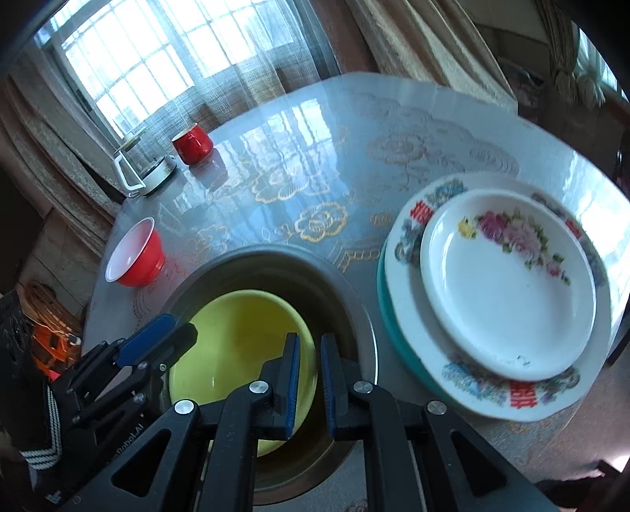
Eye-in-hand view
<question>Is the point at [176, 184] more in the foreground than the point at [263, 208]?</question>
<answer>no</answer>
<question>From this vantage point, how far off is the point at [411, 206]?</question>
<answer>16.9 cm</answer>
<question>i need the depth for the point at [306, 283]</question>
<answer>15.5 cm</answer>
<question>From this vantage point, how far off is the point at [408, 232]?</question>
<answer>16.1 cm</answer>
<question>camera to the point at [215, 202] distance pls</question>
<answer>35.3 cm</answer>
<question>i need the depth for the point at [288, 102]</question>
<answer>57.4 cm</answer>
